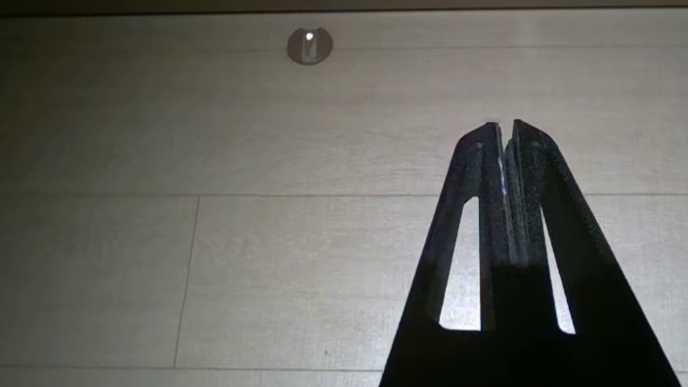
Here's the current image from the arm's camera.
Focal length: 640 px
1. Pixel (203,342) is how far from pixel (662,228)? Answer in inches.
About 21 in apart.
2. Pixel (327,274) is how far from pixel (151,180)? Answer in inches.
About 10 in apart.
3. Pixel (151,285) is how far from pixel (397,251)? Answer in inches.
About 11 in apart.
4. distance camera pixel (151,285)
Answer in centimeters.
About 77 cm.
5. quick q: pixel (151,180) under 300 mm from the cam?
No
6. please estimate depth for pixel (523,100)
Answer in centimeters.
75 cm, roughly.
